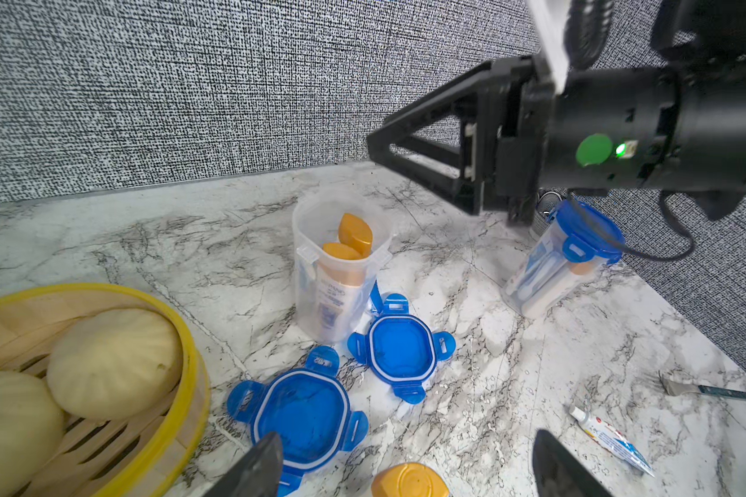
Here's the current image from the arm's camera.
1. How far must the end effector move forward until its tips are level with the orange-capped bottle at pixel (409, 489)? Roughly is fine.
4 centimetres.
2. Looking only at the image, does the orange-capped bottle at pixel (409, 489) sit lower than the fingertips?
Yep.
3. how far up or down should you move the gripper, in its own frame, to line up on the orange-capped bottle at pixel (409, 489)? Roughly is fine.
Down by 9 centimetres.
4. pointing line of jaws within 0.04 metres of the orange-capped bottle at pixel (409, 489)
Nope.
